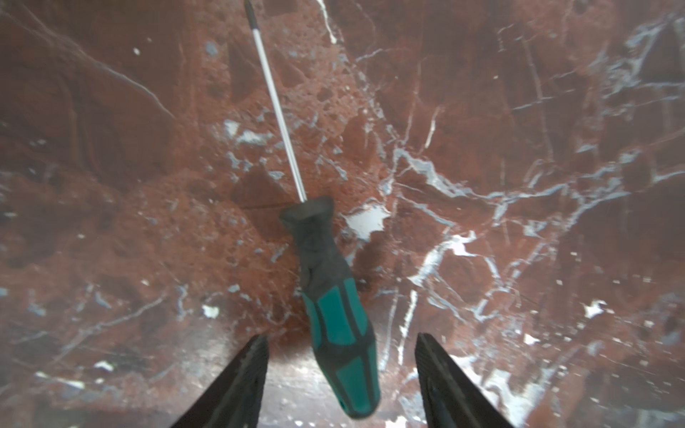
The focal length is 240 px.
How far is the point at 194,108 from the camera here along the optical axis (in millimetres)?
98

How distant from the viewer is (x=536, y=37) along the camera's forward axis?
132 millimetres

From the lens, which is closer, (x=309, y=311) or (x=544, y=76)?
(x=309, y=311)

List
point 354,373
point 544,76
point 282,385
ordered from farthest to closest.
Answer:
point 544,76
point 282,385
point 354,373

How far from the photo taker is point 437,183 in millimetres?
123

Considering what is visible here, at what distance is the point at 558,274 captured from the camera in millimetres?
142

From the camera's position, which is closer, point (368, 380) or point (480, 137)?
point (368, 380)

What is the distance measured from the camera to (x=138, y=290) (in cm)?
9.6

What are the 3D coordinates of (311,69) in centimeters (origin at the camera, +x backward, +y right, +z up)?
(-10.7, -1.3, 6.0)

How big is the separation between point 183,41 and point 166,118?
30mm

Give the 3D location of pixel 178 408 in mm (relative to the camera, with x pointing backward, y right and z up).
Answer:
(-101, -69, -77)

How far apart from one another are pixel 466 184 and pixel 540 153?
0.167ft

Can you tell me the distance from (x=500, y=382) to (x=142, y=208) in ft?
0.645

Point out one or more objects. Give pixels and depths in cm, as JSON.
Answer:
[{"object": "red marble table", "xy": [500, 122], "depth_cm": 12.9}, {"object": "screwdriver", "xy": [328, 289], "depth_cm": 8.9}]

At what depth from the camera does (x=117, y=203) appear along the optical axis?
0.307ft

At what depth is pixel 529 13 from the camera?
13.1 cm

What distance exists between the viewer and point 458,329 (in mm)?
129

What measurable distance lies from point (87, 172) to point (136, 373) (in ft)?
0.252
